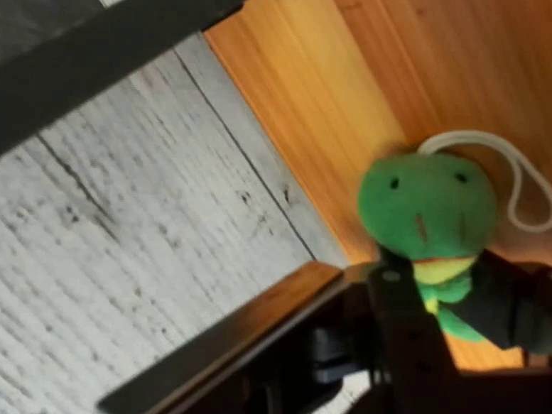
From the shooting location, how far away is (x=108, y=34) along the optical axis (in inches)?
3.89

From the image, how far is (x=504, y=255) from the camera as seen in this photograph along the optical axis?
0.511 feet

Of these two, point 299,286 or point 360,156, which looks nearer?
point 299,286

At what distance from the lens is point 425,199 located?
0.14 m

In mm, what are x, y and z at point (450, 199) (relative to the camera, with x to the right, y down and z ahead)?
(46, -2, 134)

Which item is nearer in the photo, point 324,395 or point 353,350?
point 353,350

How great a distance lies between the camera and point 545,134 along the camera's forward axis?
124mm

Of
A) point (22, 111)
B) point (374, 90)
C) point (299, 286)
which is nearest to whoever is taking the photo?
point (22, 111)

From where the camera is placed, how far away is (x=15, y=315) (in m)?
0.13

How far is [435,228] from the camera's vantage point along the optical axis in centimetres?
13.4

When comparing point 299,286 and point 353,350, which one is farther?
point 299,286

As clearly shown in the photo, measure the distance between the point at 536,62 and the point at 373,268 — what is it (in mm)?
63

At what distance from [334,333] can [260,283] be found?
6.1cm

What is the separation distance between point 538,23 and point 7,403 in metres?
0.14

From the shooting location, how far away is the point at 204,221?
163 millimetres

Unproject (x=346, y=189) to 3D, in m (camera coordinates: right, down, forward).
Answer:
(0.024, -0.006, 0.177)

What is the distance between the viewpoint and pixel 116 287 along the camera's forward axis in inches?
5.62

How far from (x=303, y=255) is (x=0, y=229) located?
97mm

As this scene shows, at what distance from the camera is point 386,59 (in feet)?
0.45

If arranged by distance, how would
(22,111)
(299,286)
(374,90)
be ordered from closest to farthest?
1. (22,111)
2. (299,286)
3. (374,90)

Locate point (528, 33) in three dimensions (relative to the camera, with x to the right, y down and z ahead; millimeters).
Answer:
(57, -39, 112)

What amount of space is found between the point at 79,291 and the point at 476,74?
4.44 inches

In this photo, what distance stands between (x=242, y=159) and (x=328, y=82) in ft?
0.13
